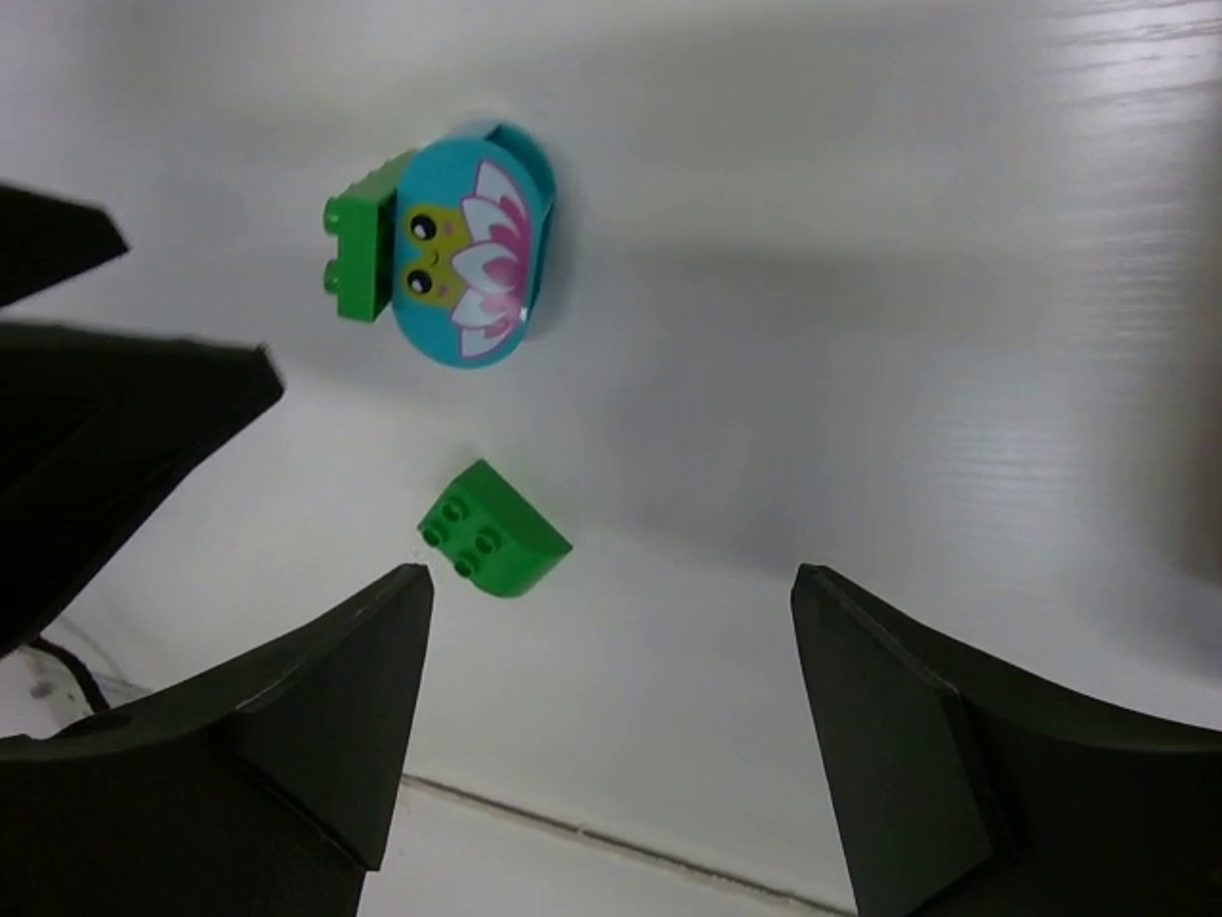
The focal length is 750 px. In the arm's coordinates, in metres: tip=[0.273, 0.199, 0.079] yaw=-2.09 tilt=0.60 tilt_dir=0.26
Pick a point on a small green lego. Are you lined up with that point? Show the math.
Small green lego: at (489, 533)
Going straight down, the gripper lands at: (749, 418)
Gap right in the image ≈ -0.084 m
Gap up in the image ≈ -0.049 m
Image right, in the arm's axes = (cos(yaw), sin(yaw)) = (cos(-2.09), sin(-2.09)) = (-0.496, -0.868)
Image up, in the arm's axes = (-sin(yaw), cos(yaw)) = (0.868, -0.496)
Move = gap right · image right + gap up · image up = -0.084 · (-0.496, -0.868) + (-0.049) · (0.868, -0.496) = (-0.001, 0.097) m
New position = tip + move = (0.273, 0.199) + (-0.001, 0.097) = (0.272, 0.296) m
Length of the move = √((-0.001)² + 0.097²) = 0.097 m
Lined up (within 0.02 m)? 0.097 ≥ 0.02, so no
